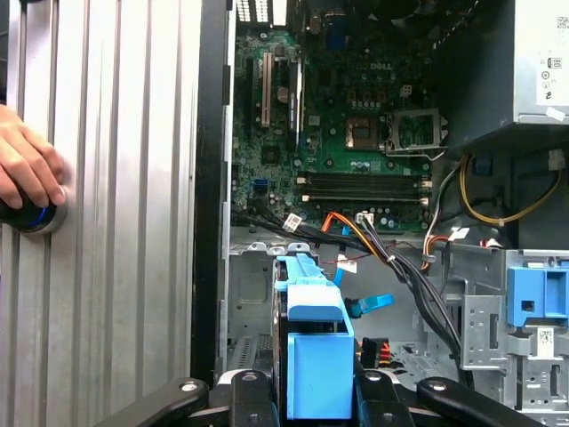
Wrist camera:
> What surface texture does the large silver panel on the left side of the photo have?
The panel has parallel ridges and grooves running along its length.
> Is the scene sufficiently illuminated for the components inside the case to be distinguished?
Yes, the scene is lit well enough for the components inside the case to be distinguished.
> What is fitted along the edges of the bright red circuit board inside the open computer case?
The circuit board is green rather than red.
> Would you say the spot at <35, 215> lies more than 6.9 inches from where the camera is? Yes or no?
yes
